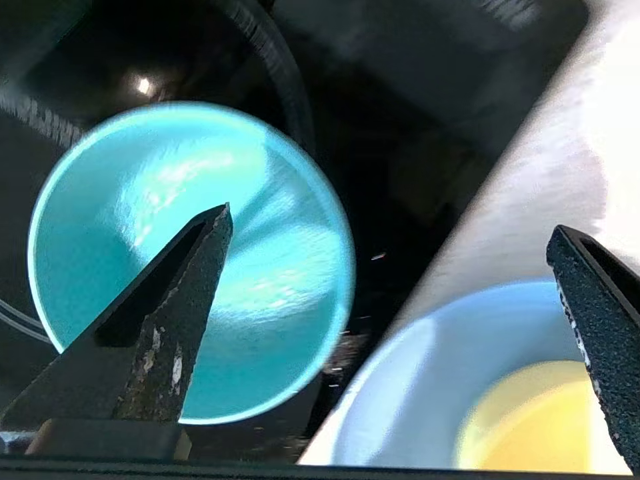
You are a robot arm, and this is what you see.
Tell me the distance from the camera to the plate at (x=403, y=401).
A. 18 inches B. 5 inches C. 8 inches D. 12 inches
=> C
What's the depth of the teal bowl at (x=279, y=285) in this frame?
A. 1 inch B. 7 inches C. 2 inches D. 4 inches
=> B
What distance is the point at (x=82, y=55) from the camera at?
A. 7 inches B. 4 inches C. 14 inches D. 26 inches
=> A
How far away does the point at (x=11, y=181) sit from the point where this was shot?
A. 28 inches B. 8 inches C. 15 inches
=> B
For this image, determine the depth of the point at (x=475, y=196).
A. 7 inches B. 12 inches C. 20 inches D. 33 inches
=> A
Tell me how far into the scene the point at (x=311, y=288) sits, measured from the camera.
A. 4 inches B. 7 inches C. 1 inch D. 2 inches
=> B
